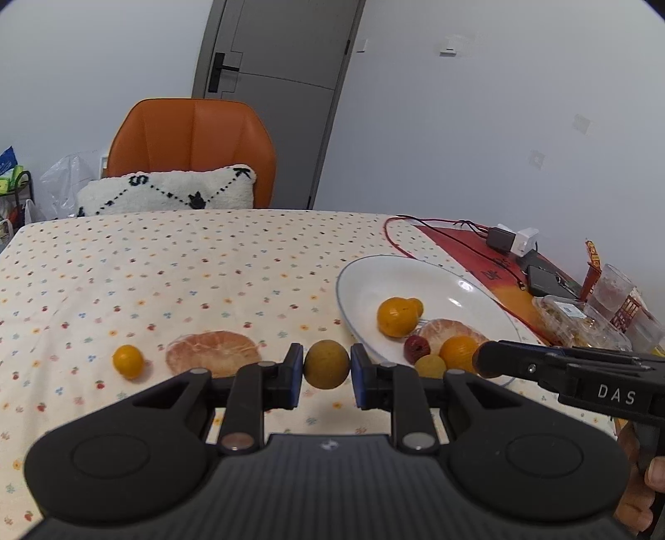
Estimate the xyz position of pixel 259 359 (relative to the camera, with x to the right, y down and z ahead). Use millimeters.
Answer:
(-54, 64, 232)

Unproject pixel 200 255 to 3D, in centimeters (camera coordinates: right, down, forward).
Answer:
(-15.2, -2.6, 34.5)

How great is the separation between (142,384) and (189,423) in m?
0.160

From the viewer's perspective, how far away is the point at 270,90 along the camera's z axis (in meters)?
1.520

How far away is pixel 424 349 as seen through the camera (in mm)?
258

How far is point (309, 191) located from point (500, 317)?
73.58 inches

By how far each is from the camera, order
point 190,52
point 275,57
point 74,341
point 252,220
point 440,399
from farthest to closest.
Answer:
point 275,57, point 190,52, point 252,220, point 74,341, point 440,399

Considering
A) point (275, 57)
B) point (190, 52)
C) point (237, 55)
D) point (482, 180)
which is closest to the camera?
point (482, 180)

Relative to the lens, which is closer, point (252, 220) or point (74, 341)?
point (74, 341)

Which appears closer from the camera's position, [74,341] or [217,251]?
[74,341]

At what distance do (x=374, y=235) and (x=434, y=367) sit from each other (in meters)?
0.310

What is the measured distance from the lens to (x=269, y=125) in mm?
1652

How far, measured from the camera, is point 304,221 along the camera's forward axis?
1.640 ft

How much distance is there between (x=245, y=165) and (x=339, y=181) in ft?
3.485

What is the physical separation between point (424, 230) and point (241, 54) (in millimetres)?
1491

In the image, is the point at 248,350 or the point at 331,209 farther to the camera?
the point at 331,209

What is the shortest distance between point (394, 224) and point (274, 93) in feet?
4.677

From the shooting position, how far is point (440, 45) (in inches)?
38.62

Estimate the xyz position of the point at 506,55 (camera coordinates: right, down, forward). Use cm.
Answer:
(62.5, -78.1, 73.7)

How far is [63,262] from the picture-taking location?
26.3 cm

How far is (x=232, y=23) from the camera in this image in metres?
1.179

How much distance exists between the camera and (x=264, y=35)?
129.9 centimetres

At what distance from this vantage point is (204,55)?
1230mm
